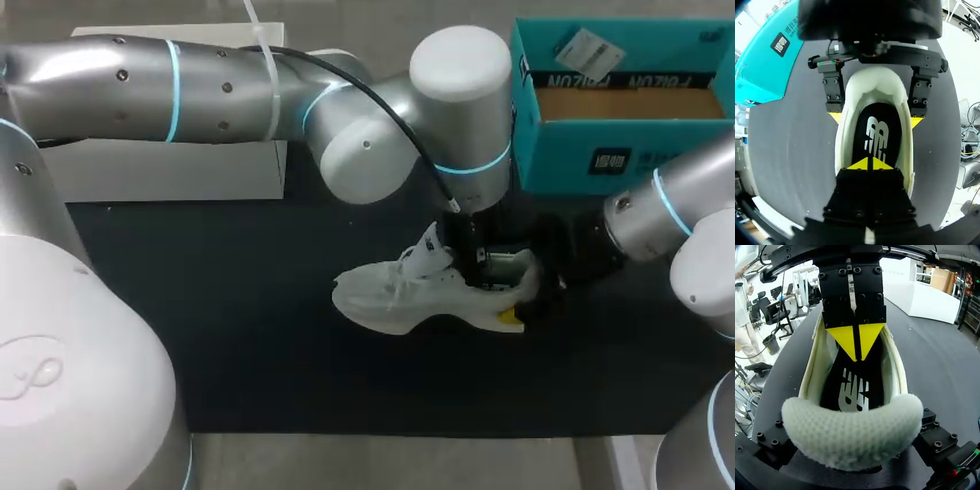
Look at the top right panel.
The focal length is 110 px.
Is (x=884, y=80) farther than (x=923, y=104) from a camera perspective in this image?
No

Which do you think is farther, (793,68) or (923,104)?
(793,68)

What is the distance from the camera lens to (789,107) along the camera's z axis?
0.218 metres

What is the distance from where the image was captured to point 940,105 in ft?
0.516

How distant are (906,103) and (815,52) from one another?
27.1 centimetres

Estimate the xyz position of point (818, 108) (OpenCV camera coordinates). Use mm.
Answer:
(-78, -26, 201)

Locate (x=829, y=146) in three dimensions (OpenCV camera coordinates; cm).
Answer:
(-5.2, 4.4, 18.8)

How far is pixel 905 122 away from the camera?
0.091m

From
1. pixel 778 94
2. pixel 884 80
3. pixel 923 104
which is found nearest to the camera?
pixel 884 80

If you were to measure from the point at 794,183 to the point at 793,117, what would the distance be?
0.523 feet

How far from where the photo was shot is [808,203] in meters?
0.186

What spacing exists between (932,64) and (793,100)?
26.4cm

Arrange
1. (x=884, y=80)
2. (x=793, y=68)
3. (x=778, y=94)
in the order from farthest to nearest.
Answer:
(x=793, y=68)
(x=778, y=94)
(x=884, y=80)

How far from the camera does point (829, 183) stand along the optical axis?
181mm

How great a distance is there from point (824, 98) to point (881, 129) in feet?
0.425

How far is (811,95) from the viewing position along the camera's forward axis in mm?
208

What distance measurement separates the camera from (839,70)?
0.349 feet

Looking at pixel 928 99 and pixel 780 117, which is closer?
pixel 928 99

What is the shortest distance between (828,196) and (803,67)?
12.12 inches

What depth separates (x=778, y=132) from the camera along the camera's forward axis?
218 mm

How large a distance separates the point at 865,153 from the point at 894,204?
0.301 ft

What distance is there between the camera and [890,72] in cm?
6.5

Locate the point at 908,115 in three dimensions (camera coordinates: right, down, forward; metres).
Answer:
(0.046, -0.006, 0.089)
